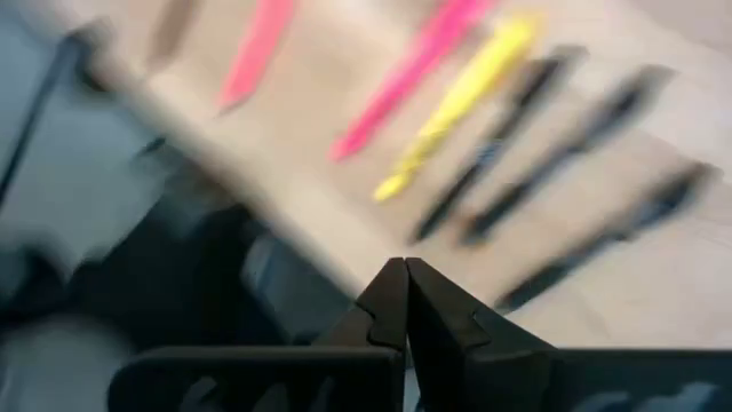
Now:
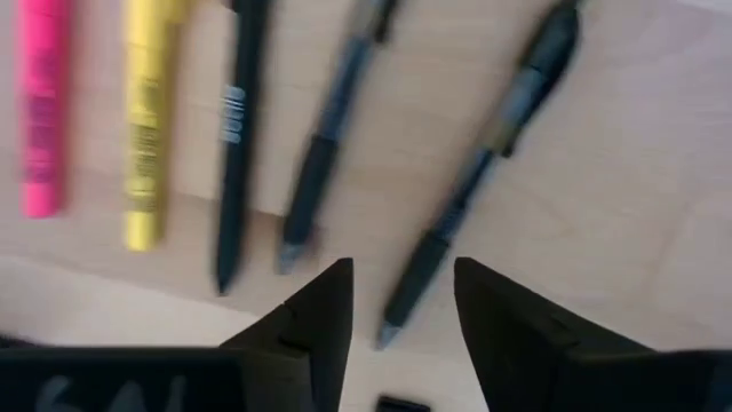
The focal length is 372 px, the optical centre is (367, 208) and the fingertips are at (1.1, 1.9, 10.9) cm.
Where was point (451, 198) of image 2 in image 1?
[579, 248]
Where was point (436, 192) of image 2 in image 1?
[570, 243]
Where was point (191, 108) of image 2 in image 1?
[457, 139]
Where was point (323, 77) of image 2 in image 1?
[538, 155]
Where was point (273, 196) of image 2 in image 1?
[474, 203]
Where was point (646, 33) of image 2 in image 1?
out of view
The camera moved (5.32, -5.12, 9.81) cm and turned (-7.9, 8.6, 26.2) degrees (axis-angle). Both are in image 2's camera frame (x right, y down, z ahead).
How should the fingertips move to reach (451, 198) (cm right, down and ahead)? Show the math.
Same point in image 1: (579, 248)
Lens distortion: small
With the camera's turn undone = (579, 248) rotated by (7.9, -8.6, -26.2) degrees = (499, 117)
Disparity in y = 117 - 198 = -81 px
Pixels from centre = 117 - 208 = -91 px
Depth = (focal length * move down - pixels from centre * move ahead) / disparity = (372 * (-5.12) - (-91) * 9.81) / (-81) = (-1904.64 - (-892.71)) / (-81) = -1011.93 / (-81) = 12.5 cm
Right of the camera = (x - centre x) * depth / focal length = (451 - 367) * 12.5 / 372 = 2.8 cm
Down from the camera = (y - centre y) * depth / focal length = (198 - 208) * 12.5 / 372 = -0.3 cm
Offset = (right, down, depth) - fingertips = (2.8, -0.3, 12.5) - (1.1, 1.9, 10.9) = (1.7, -2.2, 1.6) cm
Would the fingertips close on that exact spot? no
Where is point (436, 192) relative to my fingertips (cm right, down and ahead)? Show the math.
Same point in image 1: (570, 243)
Lens distortion: small
With the camera's turn undone = (570, 243) rotated by (7.9, -8.6, -26.2) degrees = (490, 117)
Disparity in y = 117 - 192 = -75 px
Pixels from centre = 117 - 208 = -91 px
Depth = (focal length * move down - pixels from centre * move ahead) / disparity = (372 * (-5.12) - (-91) * 9.81) / (-75) = (-1904.64 - (-892.71)) / (-75) = -1011.93 / (-75) = 13.5 cm
Right of the camera = (x - centre x) * depth / focal length = (436 - 367) * 13.5 / 372 = 2.5 cm
Down from the camera = (y - centre y) * depth / focal length = (192 - 208) * 13.5 / 372 = -0.6 cm
Offset = (right, down, depth) - fingertips = (2.5, -0.6, 13.5) - (1.1, 1.9, 10.9) = (1.4, -2.5, 2.6) cm
Would the fingertips close on that exact spot? no
